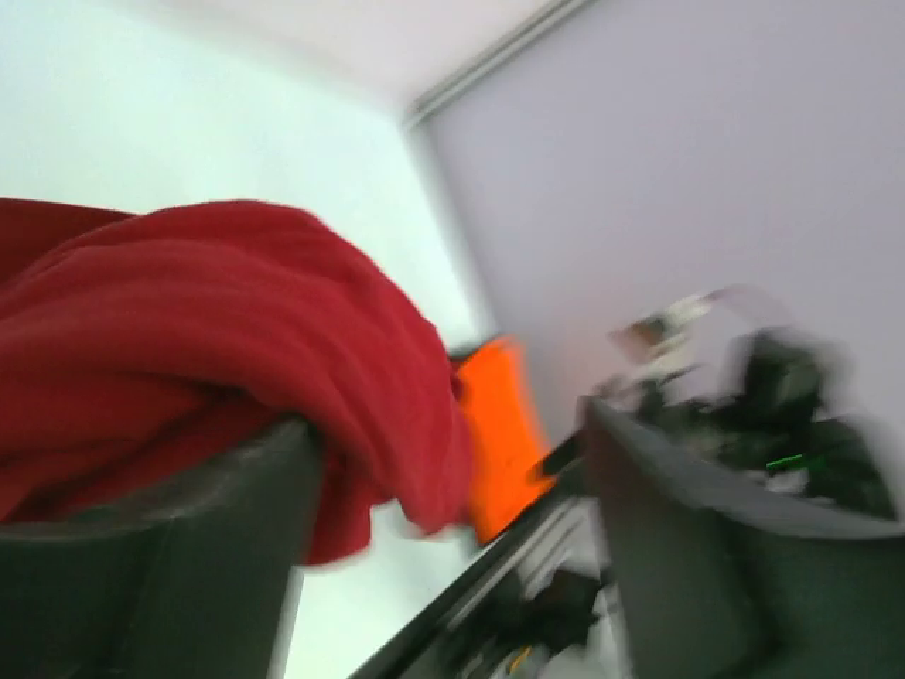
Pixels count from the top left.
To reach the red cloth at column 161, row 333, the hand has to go left.
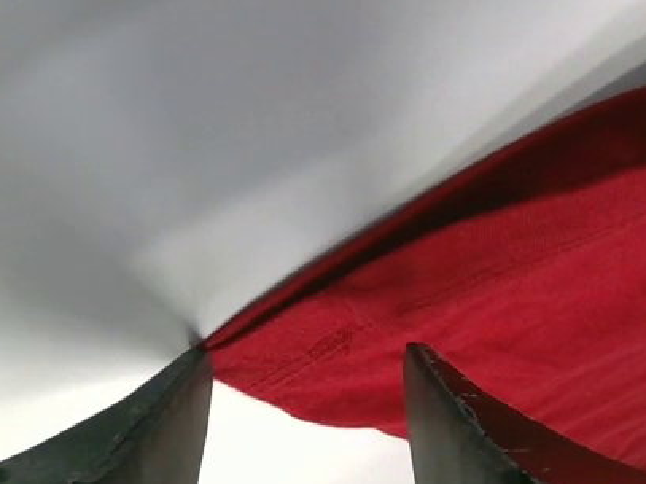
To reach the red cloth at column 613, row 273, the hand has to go right.
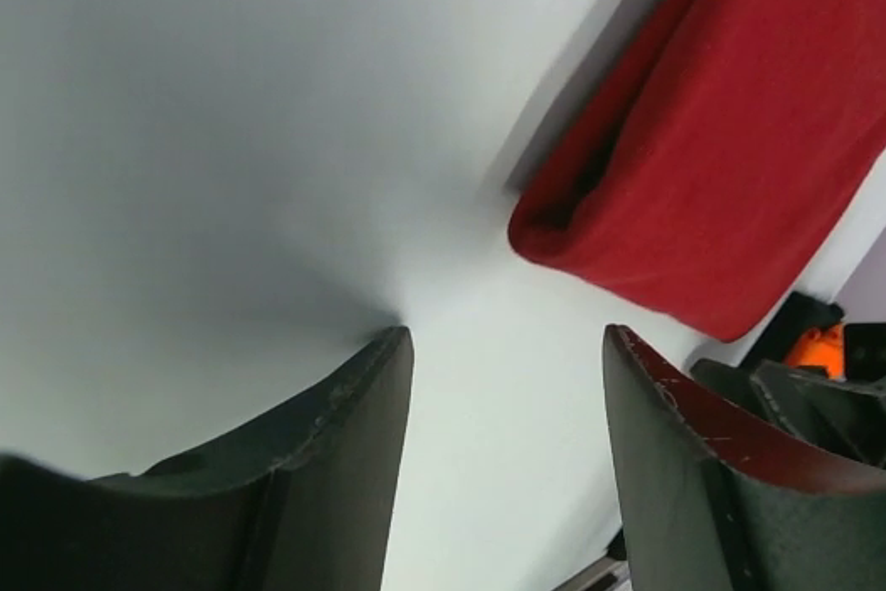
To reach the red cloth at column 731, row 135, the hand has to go right.
